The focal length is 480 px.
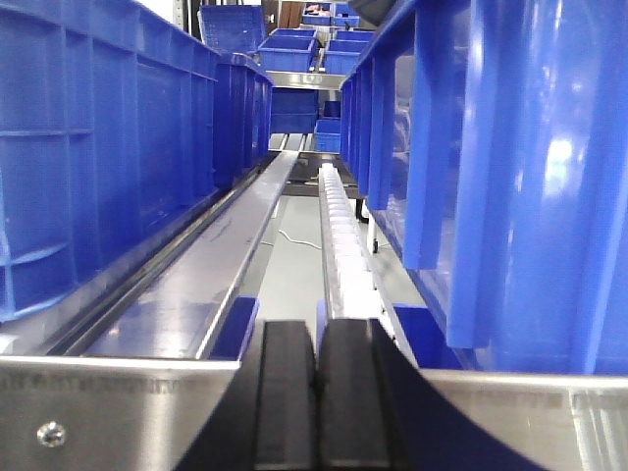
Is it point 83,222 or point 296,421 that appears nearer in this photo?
point 296,421

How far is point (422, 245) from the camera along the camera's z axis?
0.941ft

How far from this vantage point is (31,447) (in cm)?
17.4

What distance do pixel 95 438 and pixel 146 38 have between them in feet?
0.841

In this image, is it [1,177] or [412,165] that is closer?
[1,177]

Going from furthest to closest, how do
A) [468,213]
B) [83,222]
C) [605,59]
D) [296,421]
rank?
1. [83,222]
2. [468,213]
3. [605,59]
4. [296,421]

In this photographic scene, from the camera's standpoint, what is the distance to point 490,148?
0.192 m

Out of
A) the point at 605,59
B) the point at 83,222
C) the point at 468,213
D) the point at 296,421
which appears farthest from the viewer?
the point at 83,222

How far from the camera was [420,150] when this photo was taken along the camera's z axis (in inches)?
10.55

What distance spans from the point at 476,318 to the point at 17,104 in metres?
0.222

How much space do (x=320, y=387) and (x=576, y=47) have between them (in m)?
0.143

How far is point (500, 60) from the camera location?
18.3 cm

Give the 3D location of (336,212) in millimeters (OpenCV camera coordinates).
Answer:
(24, -10, 560)

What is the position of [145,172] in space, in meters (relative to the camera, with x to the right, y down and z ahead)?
(-0.124, -0.036, 0.357)

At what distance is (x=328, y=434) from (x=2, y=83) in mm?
204

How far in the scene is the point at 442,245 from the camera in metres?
0.268

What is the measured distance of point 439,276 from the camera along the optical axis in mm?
270

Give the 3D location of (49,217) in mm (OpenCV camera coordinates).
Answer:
(-132, -2, 244)

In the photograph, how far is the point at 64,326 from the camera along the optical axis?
26.0 cm

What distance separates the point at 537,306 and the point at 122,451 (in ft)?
0.532

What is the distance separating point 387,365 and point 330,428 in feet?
0.061

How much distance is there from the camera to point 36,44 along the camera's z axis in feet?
0.722

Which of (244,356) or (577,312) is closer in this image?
(244,356)
